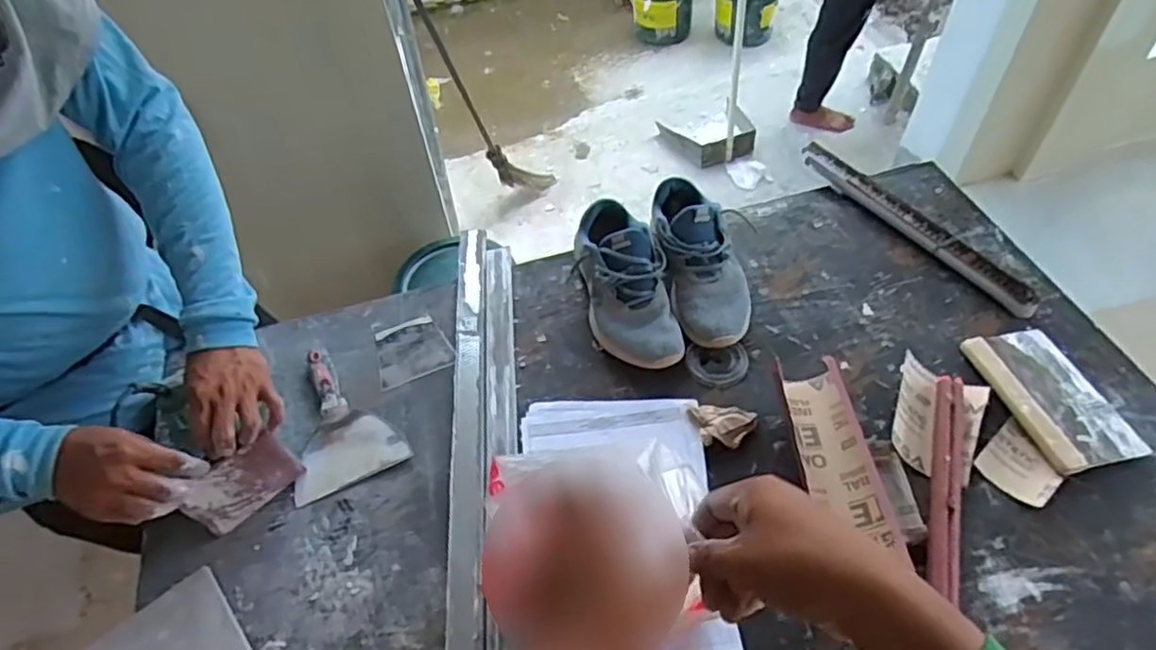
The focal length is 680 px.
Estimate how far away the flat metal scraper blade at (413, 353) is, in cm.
93.9
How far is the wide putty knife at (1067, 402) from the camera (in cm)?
82.4
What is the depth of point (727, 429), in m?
0.82
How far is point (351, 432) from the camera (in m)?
0.85
